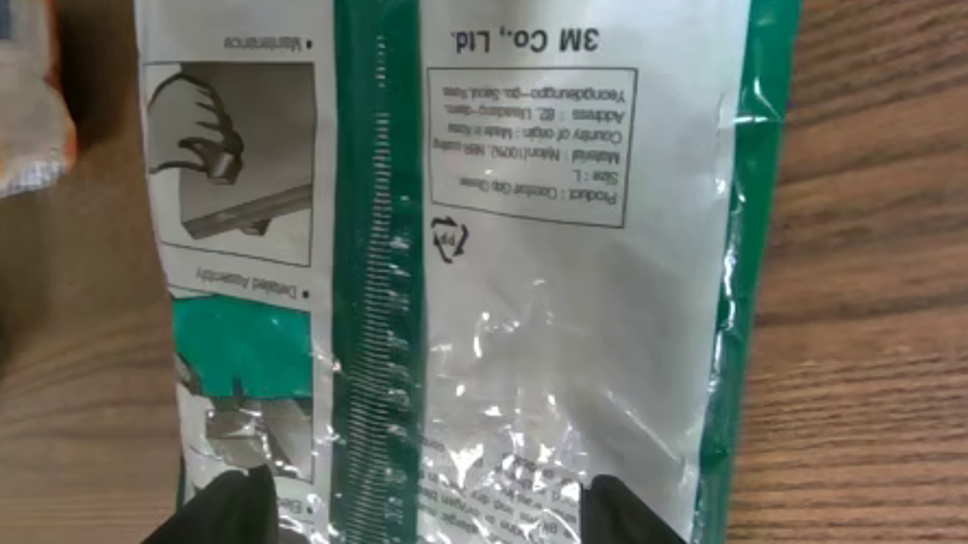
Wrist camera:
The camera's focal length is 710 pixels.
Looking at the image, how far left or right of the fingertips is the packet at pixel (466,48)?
Right: 0.9 centimeters.
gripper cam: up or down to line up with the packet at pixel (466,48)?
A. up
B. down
A
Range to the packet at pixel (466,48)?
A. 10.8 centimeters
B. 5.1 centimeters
A
